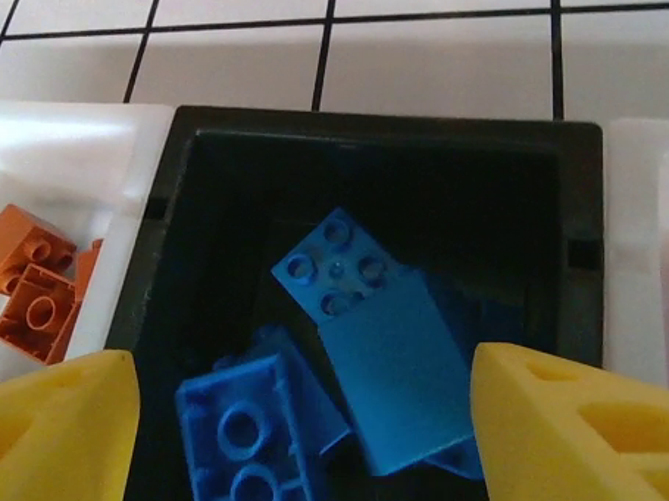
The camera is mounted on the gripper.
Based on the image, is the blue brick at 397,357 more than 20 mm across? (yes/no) Yes
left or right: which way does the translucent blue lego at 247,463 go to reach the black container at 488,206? right
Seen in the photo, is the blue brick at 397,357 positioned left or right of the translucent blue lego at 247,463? right
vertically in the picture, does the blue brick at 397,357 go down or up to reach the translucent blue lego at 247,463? down
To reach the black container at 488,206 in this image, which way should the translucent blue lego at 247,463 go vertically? up
